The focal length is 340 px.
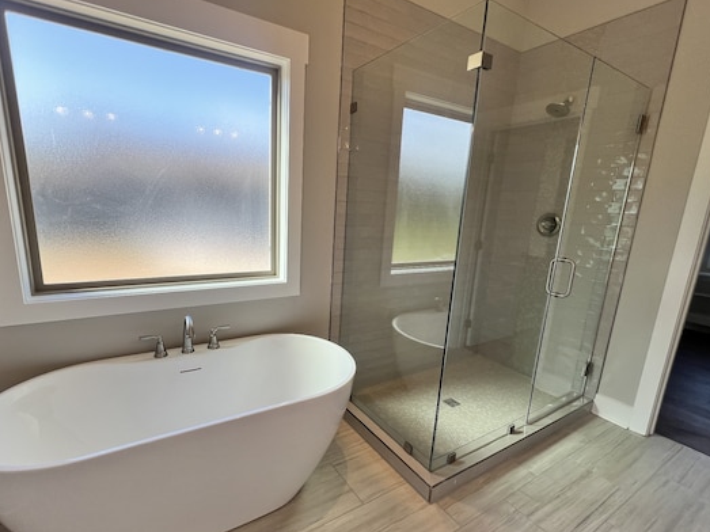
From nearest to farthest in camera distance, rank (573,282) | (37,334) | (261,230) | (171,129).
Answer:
(37,334) < (171,129) < (261,230) < (573,282)

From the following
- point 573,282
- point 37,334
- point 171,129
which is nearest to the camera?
point 37,334

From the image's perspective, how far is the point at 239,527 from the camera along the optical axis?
135 cm

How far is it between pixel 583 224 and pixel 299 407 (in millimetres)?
2339

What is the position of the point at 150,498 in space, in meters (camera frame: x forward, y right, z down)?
(1.04, -0.68, 0.78)

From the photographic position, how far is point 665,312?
2132mm

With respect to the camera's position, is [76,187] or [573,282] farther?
[573,282]

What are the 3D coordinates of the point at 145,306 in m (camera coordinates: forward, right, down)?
(1.61, -1.04, 0.20)

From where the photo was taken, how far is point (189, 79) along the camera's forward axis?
5.67ft

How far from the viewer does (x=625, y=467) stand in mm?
1914

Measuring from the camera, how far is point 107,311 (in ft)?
4.98

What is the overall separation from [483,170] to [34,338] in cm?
265

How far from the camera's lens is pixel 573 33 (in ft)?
8.50

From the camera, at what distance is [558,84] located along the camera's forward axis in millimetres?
2500

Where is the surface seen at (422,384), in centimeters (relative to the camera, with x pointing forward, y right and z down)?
(224, 44, 80)

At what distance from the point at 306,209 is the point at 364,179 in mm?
457

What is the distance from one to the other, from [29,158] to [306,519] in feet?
6.44

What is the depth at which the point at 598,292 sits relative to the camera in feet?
8.08

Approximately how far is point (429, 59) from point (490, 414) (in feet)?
7.33

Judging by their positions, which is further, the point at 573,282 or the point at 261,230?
the point at 573,282

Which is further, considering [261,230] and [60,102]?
[261,230]

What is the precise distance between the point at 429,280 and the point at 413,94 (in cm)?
117

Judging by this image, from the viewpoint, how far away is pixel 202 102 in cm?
177
